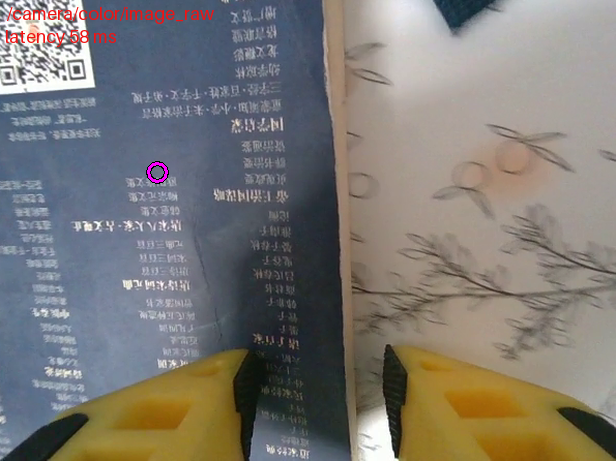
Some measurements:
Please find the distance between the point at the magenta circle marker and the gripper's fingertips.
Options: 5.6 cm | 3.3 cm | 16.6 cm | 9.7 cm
5.6 cm

